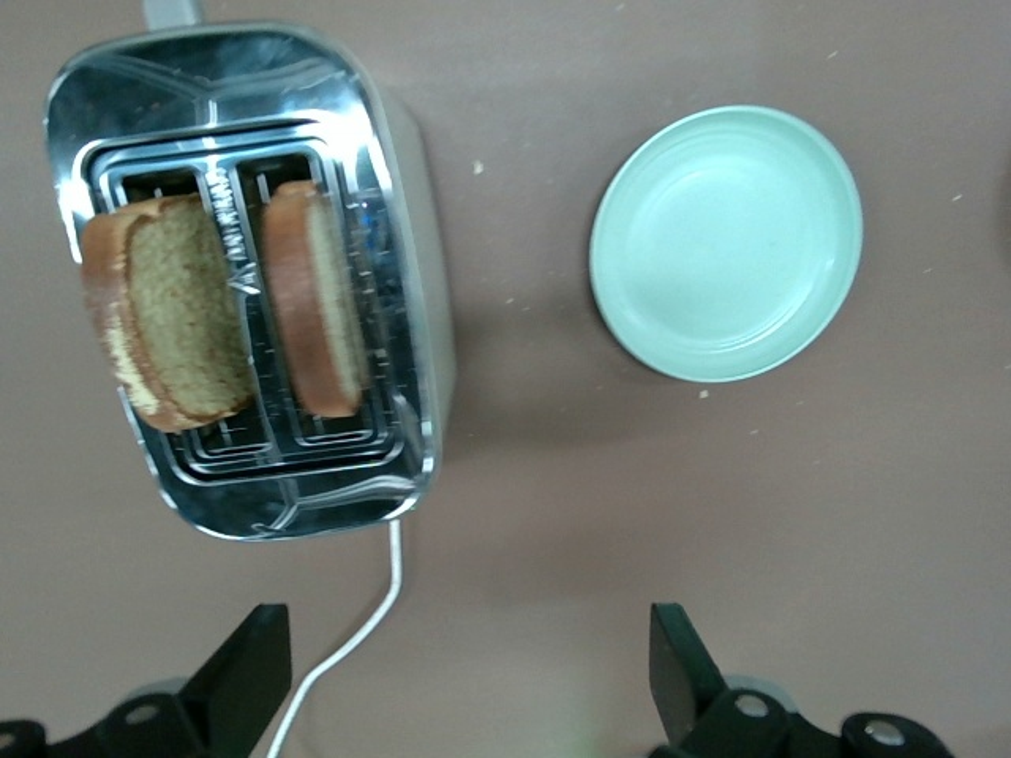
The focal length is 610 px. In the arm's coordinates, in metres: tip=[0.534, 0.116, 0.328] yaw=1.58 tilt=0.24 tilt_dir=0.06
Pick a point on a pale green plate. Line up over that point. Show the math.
Pale green plate: at (729, 229)
Going straight down, the gripper lands at: (491, 325)
Offset right in the picture ≈ 0.183 m
Offset up in the picture ≈ 0.070 m
Picture right, in the arm's axes = (cos(yaw), sin(yaw)) = (cos(1.58), sin(1.58)) = (-0.009, 1.000)
Picture up, in the arm's axes = (-sin(yaw), cos(yaw)) = (-1.000, -0.009)
Move = offset right × picture right + offset up × picture up = 0.183 × (-0.009, 1.000) + 0.070 × (-1.000, -0.009) = (-0.072, 0.182) m
Goal = tip + move = (0.534, 0.116) + (-0.072, 0.182) = (0.462, 0.298) m
Distance to move = √((-0.072)² + 0.182²) = 0.196 m
Lined up before the move (within 0.02 m)? 0.196 ≥ 0.02, so no
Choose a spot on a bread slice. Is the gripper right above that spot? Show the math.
Bread slice: at (160, 300)
Going straight down, the gripper lands at: (491, 325)
Offset right in the picture ≈ -0.138 m
Offset up in the picture ≈ 0.064 m
Picture right, in the arm's axes = (cos(yaw), sin(yaw)) = (cos(1.58), sin(1.58)) = (-0.009, 1.000)
Picture up, in the arm's axes = (-sin(yaw), cos(yaw)) = (-1.000, -0.009)
Move = offset right × picture right + offset up × picture up = -0.138 × (-0.009, 1.000) + 0.064 × (-1.000, -0.009) = (-0.063, -0.139) m
Goal = tip + move = (0.534, 0.116) + (-0.063, -0.139) = (0.471, -0.023) m
Distance to move = √((-0.063)² + (-0.139)²) = 0.153 m
Lined up (within 0.02 m)? 0.153 ≥ 0.02, so no
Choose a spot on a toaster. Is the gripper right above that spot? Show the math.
Toaster: at (215, 111)
Going straight down, the gripper lands at: (491, 325)
Offset right in the picture ≈ -0.113 m
Offset up in the picture ≈ 0.142 m
Picture right, in the arm's axes = (cos(yaw), sin(yaw)) = (cos(1.58), sin(1.58)) = (-0.009, 1.000)
Picture up, in the arm's axes = (-sin(yaw), cos(yaw)) = (-1.000, -0.009)
Move = offset right × picture right + offset up × picture up = -0.113 × (-0.009, 1.000) + 0.142 × (-1.000, -0.009) = (-0.141, -0.114) m
Goal = tip + move = (0.534, 0.116) + (-0.141, -0.114) = (0.393, 0.002) m
Distance to move = √((-0.141)² + (-0.114)²) = 0.181 m
Lined up (within 0.02 m)? 0.181 ≥ 0.02, so no
